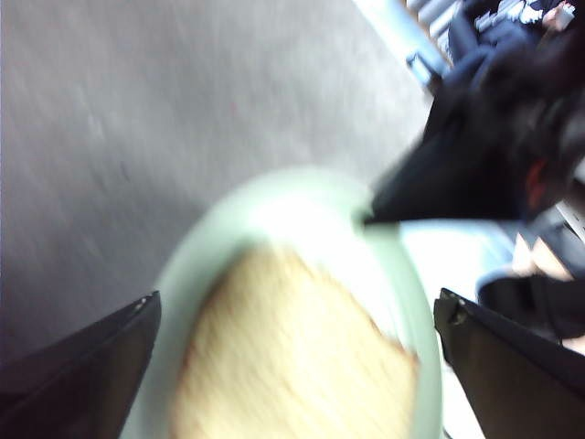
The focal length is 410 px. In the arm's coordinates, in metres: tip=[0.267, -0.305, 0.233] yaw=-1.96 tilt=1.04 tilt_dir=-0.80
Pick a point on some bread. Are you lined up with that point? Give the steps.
Bread: pixel (292, 356)
Spot straight below the gripper: (242, 334)
Gap right in the picture ≈ 0.018 m
Gap up in the picture ≈ -0.007 m
Picture right, in the arm's axes = (cos(yaw), sin(yaw)) = (cos(-1.96), sin(-1.96)) = (-0.379, -0.925)
Picture up, in the arm's axes = (-sin(yaw), cos(yaw)) = (0.925, -0.379)
Move = gap right × picture right + gap up × picture up = 0.018 × (-0.379, -0.925) + (-0.007) × (0.925, -0.379) = (-0.013, -0.014) m
Goal = tip + move = (0.267, -0.305) + (-0.013, -0.014) = (0.254, -0.319) m
Distance to move = √((-0.013)² + (-0.014)²) = 0.019 m
Lined up (within 0.02 m)? 0.019 < 0.02, so yes
